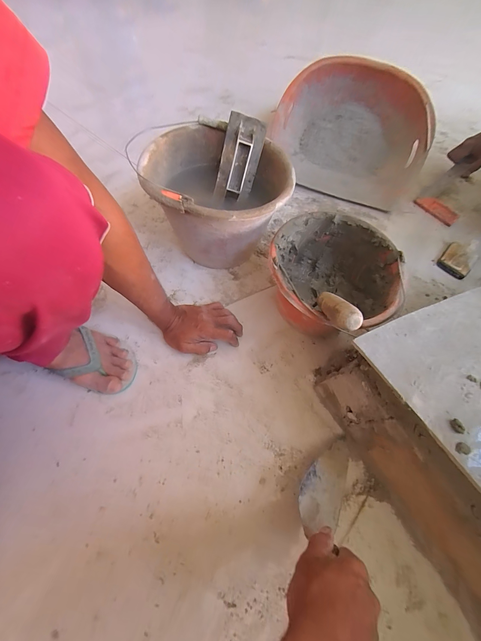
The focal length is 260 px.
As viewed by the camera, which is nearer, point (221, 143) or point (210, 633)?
point (210, 633)

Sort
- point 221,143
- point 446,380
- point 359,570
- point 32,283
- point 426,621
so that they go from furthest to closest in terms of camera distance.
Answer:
point 221,143, point 426,621, point 446,380, point 359,570, point 32,283

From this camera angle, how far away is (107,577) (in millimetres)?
370

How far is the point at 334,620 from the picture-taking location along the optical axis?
219 millimetres

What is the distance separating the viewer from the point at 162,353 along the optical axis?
0.522 metres

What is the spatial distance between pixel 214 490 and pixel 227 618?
0.498ft

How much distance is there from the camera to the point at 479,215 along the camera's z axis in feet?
2.466

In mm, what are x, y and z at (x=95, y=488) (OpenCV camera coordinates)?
(-232, 269, 416)

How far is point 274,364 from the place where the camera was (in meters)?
0.524

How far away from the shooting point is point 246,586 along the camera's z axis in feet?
1.231

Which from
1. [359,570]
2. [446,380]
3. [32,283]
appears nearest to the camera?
[32,283]

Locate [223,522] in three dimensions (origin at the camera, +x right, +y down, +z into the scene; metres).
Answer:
(-0.026, 0.318, 0.407)

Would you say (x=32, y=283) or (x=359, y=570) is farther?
(x=359, y=570)

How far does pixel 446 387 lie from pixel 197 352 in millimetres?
387

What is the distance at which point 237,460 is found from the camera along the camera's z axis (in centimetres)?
44.5

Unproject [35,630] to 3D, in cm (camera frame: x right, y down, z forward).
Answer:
(-27.4, 41.5, 34.7)

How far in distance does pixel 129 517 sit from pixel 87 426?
16.5 centimetres

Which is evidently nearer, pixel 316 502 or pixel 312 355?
pixel 316 502

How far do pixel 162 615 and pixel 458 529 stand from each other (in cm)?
40.8

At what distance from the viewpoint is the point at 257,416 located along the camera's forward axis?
47.7 cm

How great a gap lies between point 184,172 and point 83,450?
0.587m

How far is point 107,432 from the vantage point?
0.454m

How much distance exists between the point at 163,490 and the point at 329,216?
570 millimetres
